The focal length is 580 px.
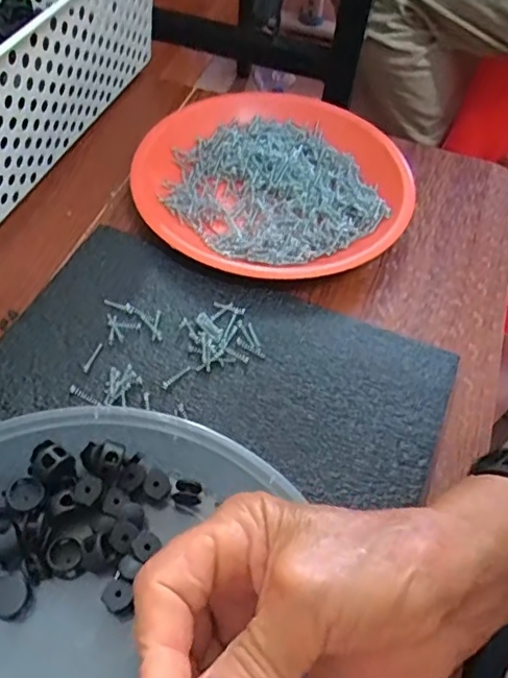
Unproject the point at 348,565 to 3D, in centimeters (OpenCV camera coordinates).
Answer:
(2.9, 7.0, 17.9)

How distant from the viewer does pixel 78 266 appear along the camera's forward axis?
0.37 m

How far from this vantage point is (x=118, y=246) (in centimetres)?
38.5

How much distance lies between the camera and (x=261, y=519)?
20.2 cm

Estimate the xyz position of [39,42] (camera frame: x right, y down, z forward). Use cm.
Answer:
(-13.3, -18.4, 35.7)

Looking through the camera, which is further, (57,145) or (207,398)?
(57,145)

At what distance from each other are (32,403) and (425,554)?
0.720 feet

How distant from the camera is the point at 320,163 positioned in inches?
17.27

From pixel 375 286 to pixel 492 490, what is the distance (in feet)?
0.62

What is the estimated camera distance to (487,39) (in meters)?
0.64

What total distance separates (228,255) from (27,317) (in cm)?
13.3

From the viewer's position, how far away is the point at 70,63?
398 millimetres

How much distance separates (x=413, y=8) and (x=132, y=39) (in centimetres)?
33.9

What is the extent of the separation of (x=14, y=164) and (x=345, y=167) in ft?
0.77

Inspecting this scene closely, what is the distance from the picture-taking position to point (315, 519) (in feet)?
0.65

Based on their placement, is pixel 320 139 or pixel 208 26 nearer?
pixel 320 139

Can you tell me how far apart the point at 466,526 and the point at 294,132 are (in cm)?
33.8

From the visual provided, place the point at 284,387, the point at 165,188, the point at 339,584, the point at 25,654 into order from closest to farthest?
the point at 339,584, the point at 25,654, the point at 284,387, the point at 165,188

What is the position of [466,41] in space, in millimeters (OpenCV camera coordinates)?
(238, -333, 660)

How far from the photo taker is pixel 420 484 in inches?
11.78

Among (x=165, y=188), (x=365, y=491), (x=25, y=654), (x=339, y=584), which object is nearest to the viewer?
(x=339, y=584)

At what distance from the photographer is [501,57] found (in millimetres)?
662

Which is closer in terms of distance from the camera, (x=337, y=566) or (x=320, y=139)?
(x=337, y=566)
